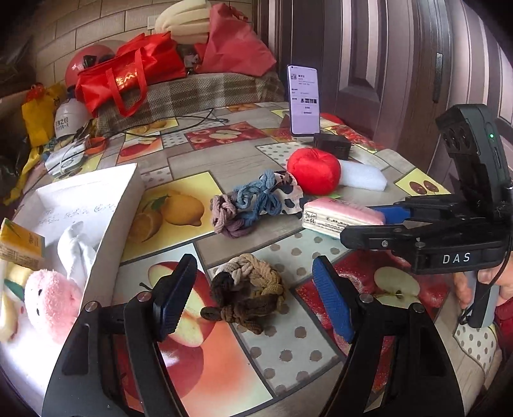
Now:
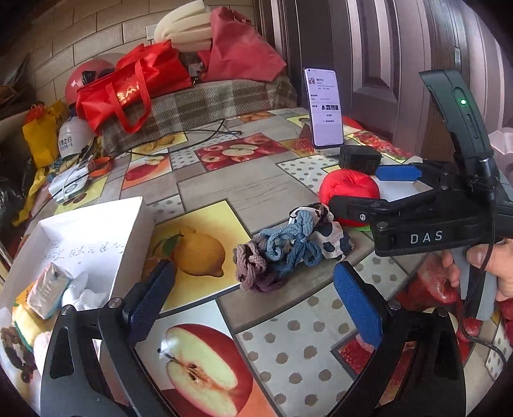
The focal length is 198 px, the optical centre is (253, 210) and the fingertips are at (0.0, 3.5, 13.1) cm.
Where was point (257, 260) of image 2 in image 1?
[228, 206]
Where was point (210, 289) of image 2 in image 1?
[189, 235]
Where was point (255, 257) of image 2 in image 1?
[227, 204]
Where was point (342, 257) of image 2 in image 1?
[302, 213]
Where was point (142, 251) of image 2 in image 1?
[132, 208]
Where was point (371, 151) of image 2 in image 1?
[342, 139]
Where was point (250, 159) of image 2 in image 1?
[233, 142]
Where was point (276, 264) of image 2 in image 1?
[244, 213]
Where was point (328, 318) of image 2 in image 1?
[288, 262]
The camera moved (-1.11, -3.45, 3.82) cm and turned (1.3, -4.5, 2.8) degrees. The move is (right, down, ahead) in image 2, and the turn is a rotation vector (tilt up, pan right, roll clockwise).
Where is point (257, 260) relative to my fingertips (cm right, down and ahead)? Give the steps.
In image 1: (228, 206)
Lens distortion: small
Corrected for the turn = (228, 206) rotated by (-1.3, 4.5, -2.8) degrees = (244, 211)
Shift in y = 211 − 260 = -49 px
Pixels from centre = 211 − 210 = 1 px
Depth = (focal length × move down − pixels from centre × move ahead) / shift = (198 × (-3.45) − 1 × 3.82) / (-49) = (-683.1 − 3.82) / (-49) = -686.92 / (-49) = 14.0 cm
Right of the camera ≈ 0.2 cm
Down from the camera ≈ 3.7 cm
Offset = (right, down, depth) − fingertips = (0.2, 3.7, 14.0) − (0.0, 3.5, 13.1) = (0.2, 0.2, 0.9) cm
Would closing now pinch that exact spot? maybe
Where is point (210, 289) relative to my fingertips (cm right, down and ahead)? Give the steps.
In image 1: (189, 235)
Lens distortion: too large to triangulate
Depth ≈ 15.4 cm
Right of the camera ≈ -3.7 cm
Down from the camera ≈ 6.6 cm
Offset = (right, down, depth) − fingertips = (-3.7, 6.6, 15.4) − (0.0, 3.5, 13.1) = (-3.7, 3.1, 2.3) cm
Would closing now pinch that exact spot? no
